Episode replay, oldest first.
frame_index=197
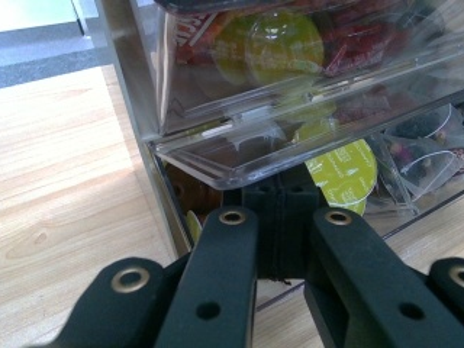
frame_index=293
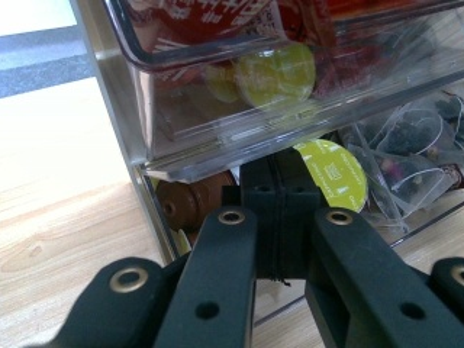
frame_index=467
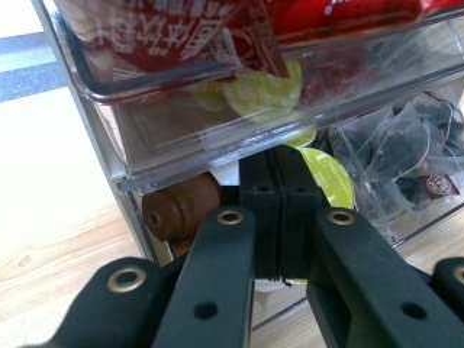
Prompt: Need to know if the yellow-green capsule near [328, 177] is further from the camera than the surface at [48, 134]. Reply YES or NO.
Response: NO

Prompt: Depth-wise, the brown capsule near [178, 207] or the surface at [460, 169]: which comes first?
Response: The brown capsule near [178, 207].

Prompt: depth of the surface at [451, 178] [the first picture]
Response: Close to 0.197 m.

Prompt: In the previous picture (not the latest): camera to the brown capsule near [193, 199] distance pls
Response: Roughly 0.178 m from the viewpoint.

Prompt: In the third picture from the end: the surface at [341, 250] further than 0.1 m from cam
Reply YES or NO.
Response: NO

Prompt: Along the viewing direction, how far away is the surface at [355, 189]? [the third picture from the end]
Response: It's 0.172 m away.

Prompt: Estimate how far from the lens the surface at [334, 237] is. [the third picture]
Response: It's 0.069 m away.

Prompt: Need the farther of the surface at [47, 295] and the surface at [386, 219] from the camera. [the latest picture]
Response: The surface at [47, 295], it's more distant.

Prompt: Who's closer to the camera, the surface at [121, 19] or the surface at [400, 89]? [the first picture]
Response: The surface at [121, 19], by the look of it.

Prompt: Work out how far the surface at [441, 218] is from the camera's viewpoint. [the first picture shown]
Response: Somewhere near 0.267 m.

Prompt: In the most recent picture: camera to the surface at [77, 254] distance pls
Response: The surface at [77, 254] sits about 0.249 m away.

